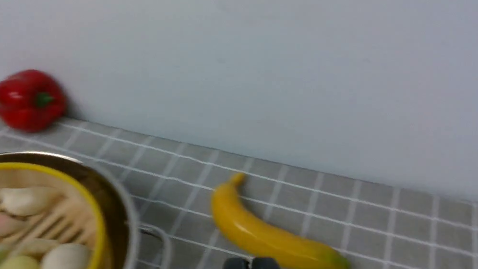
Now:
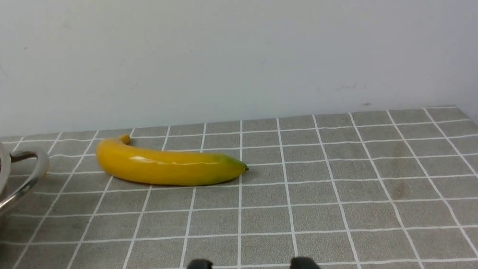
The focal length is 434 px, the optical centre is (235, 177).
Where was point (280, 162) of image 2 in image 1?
[383, 259]
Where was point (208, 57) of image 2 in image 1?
[341, 122]
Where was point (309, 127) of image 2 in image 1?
[426, 214]
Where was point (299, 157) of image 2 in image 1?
[404, 257]
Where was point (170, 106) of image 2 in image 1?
[286, 148]
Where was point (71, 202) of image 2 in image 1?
[178, 254]
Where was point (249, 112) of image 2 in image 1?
[366, 174]
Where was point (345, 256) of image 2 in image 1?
out of view
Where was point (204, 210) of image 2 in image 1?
out of view
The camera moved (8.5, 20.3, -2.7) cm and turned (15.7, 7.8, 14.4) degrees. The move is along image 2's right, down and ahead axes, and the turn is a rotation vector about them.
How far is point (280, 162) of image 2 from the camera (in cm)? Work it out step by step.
In image 1: (383, 259)
Lens distortion: small
Corrected for the turn = (383, 259) rotated by (-15.7, -7.8, -14.4) degrees = (360, 349)
Parallax in y = 349 - 162 = 187 px
Pixels from centre = 349 - 177 = 172 px
Depth = (focal length * move down - pixels from centre * move ahead) / parallax = (434 * 20.3 - 172 * (-2.7)) / 187 = (8810.2 - (-464.4)) / 187 = 9274.6 / 187 = 49.6 cm
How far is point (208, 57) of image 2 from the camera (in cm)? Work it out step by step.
In image 1: (341, 122)
Lens distortion: small
Corrected for the turn = (341, 122) rotated by (-15.7, -7.8, -14.4) degrees = (278, 224)
Parallax in y = 224 - 57 = 167 px
Pixels from centre = 224 - 177 = 47 px
Depth = (focal length * move down - pixels from centre * move ahead) / parallax = (434 * 20.3 - 47 * (-2.7)) / 167 = (8810.2 - (-126.9)) / 167 = 8937.1 / 167 = 53.5 cm
